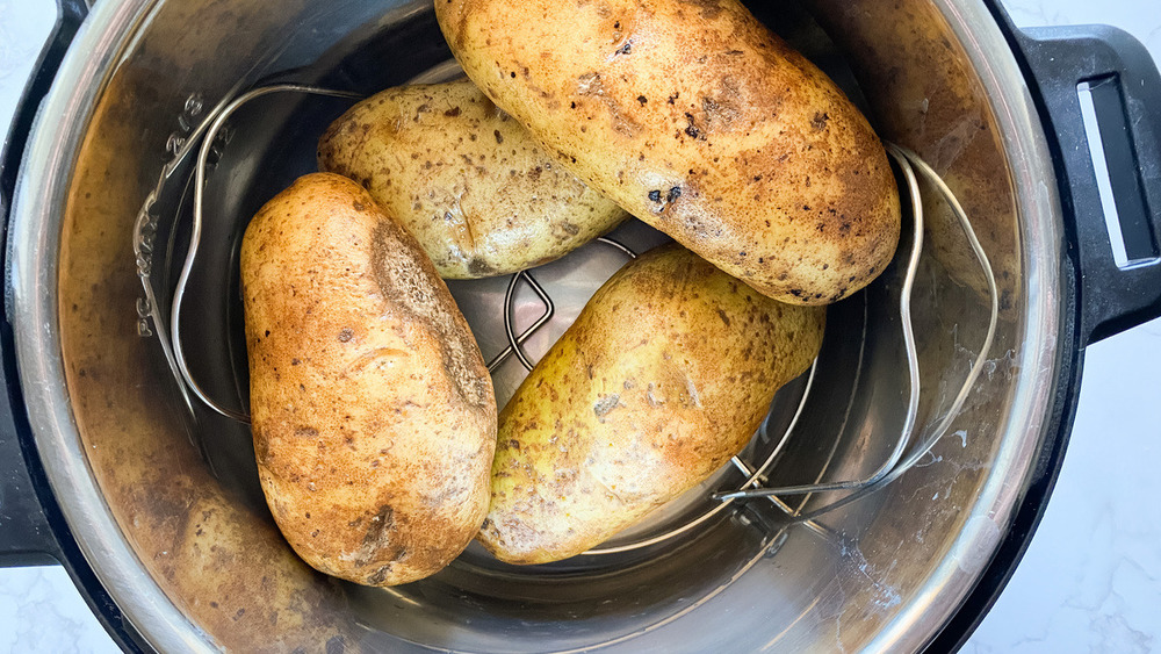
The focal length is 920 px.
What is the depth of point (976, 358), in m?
0.234
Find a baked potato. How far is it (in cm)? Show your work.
Pixel: (360, 389)
Opposite edges: (308, 177), (405, 581)
Apparent size = √((405 - 308)² + (581 - 177)²) = 415 px
True size ≈ 9.9 cm
Depth = focal length · true size / apparent size = 920 · 9.9 / 415 = 21.9 cm
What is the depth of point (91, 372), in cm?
22.0
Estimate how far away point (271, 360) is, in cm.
21.9
